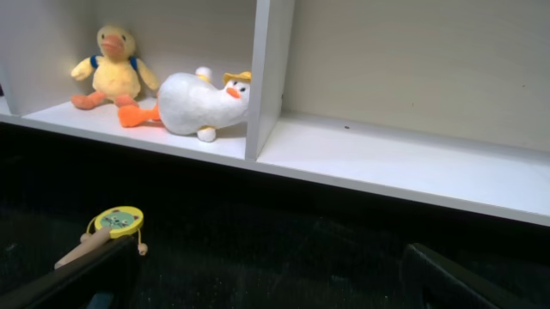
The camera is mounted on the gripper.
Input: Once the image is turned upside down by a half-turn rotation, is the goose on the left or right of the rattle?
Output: left
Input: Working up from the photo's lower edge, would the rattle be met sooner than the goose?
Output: yes
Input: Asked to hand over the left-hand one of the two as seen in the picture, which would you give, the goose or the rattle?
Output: the rattle
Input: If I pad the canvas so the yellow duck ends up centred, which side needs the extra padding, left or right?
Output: left
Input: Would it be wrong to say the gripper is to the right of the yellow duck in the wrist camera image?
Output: no
